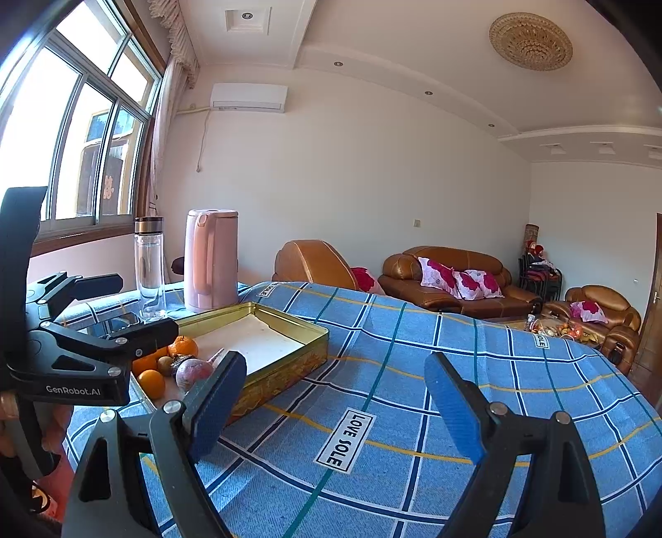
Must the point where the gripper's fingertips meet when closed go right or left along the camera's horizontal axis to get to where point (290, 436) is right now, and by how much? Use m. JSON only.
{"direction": "left", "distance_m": 0.047}

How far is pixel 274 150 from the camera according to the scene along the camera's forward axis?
2331 mm

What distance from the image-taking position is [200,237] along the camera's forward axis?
0.430 metres

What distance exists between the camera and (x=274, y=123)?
2.238 meters

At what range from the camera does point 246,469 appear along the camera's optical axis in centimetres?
17.9

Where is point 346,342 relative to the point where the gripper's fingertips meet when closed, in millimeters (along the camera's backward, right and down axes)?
(-316, 21, 65)

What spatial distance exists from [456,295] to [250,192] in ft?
7.754

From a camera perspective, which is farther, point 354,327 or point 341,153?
point 341,153

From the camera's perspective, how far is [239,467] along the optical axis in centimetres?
17.8

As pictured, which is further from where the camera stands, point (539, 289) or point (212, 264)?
point (539, 289)

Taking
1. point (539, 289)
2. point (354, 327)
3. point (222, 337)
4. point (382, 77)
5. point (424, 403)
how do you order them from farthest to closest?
point (539, 289) → point (382, 77) → point (354, 327) → point (222, 337) → point (424, 403)

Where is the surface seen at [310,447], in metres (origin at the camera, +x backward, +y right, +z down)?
(-0.219, -0.024, 0.165)

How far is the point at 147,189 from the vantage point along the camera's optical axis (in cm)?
175.9

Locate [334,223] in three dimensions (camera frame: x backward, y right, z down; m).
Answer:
(-2.704, 0.004, -0.663)

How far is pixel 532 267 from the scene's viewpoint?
3012mm

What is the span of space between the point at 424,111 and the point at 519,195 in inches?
88.89

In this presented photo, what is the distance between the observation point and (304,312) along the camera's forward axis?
0.526m

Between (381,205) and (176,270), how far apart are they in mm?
2254

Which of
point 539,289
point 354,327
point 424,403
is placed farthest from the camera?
point 539,289

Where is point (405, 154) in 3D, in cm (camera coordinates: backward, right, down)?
(-269.5, 86.3, -157.8)

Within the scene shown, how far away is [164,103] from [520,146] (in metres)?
4.849

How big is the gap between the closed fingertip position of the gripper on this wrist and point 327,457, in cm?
15.6

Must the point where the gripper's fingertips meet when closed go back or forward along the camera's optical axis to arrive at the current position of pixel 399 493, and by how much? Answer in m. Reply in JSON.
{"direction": "forward", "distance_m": 0.037}

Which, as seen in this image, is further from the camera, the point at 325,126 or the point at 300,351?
the point at 325,126

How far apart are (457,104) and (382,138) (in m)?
1.282

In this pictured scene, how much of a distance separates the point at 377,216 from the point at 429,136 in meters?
1.344

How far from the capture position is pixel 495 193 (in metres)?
3.161
